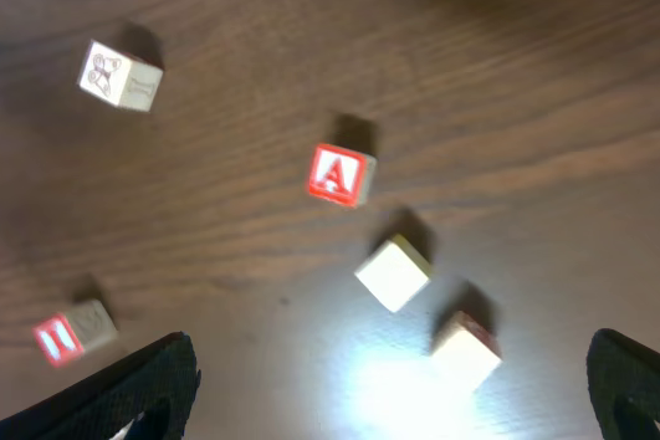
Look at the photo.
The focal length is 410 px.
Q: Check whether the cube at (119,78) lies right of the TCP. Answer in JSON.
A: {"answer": false}
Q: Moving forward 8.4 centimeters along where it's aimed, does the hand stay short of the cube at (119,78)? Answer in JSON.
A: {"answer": true}
